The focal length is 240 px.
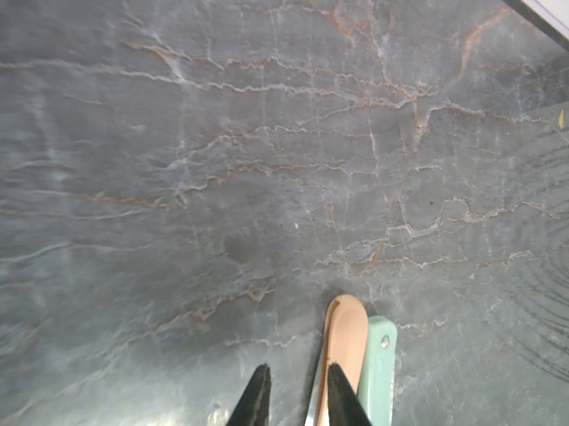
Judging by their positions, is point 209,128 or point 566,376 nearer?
point 209,128

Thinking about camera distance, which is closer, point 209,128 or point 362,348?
point 209,128

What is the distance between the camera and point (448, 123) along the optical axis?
0.508ft

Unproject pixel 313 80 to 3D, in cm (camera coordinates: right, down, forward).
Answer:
(1.5, -6.2, 11.9)

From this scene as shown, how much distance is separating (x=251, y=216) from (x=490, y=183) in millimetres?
186

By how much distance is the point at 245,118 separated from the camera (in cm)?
10.8

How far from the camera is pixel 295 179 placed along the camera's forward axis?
0.118 meters

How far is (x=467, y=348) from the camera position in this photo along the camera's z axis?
17.1cm

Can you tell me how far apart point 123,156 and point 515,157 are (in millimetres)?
267

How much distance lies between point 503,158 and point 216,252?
0.223 m

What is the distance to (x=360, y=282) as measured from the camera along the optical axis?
134 millimetres

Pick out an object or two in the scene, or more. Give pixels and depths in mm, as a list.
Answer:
- table (222, 185): 106 mm
- pink knife (346, 332): 120 mm
- green knife (380, 354): 130 mm

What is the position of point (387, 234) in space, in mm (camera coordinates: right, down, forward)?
(62, 12, 140)

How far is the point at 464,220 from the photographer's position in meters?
0.165

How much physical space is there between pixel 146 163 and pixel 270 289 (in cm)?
7.2

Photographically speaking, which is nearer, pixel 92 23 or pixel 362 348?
pixel 92 23

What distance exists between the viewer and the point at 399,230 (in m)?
0.143

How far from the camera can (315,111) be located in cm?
12.0
